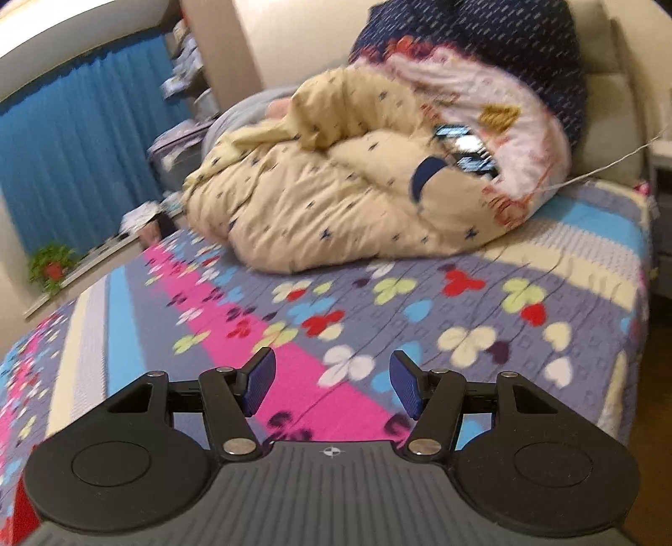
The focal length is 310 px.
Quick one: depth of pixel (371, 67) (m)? I'd estimate 0.69 metres.
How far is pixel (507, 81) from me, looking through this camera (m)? That's 0.47 metres.
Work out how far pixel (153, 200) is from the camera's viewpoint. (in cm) Looks like 224 centimetres.
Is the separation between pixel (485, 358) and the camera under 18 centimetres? No.
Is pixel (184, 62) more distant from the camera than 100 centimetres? Yes.
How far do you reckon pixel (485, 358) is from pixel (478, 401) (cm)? Around 27 centimetres, point to point.
